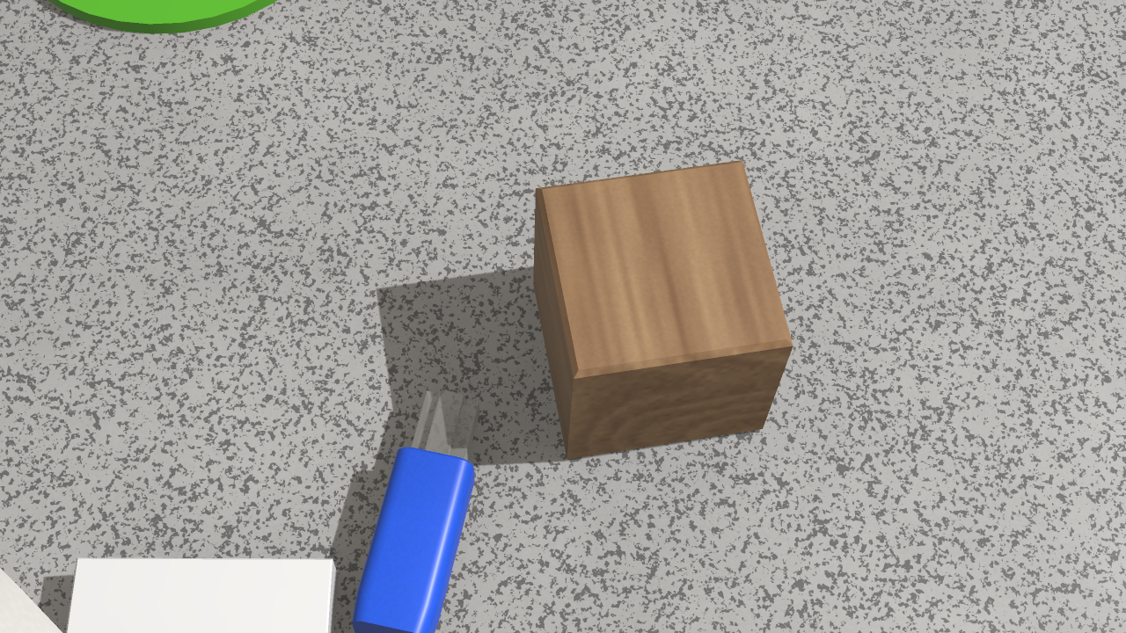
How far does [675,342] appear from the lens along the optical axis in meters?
0.304

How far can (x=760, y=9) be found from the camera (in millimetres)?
398

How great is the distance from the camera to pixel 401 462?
0.323 m

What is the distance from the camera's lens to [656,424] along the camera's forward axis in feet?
1.080

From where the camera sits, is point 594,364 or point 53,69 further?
point 53,69

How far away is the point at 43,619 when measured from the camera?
5.24 inches

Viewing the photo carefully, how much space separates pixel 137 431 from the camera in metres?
0.339

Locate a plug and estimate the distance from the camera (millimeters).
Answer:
(420,521), 317 millimeters

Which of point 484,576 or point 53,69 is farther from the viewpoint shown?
point 53,69

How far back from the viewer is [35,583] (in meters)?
0.323

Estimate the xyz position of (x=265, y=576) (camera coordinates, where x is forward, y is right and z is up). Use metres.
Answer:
(0.314, -0.061, -0.053)

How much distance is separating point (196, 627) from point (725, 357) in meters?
0.119

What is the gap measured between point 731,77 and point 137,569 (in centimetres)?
18.6

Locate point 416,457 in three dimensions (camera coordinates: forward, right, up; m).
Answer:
(0.323, -0.031, -0.030)

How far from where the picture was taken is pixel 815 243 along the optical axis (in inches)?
14.42

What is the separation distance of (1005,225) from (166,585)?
21.0cm

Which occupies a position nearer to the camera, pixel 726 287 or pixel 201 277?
pixel 726 287

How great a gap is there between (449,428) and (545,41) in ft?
0.377
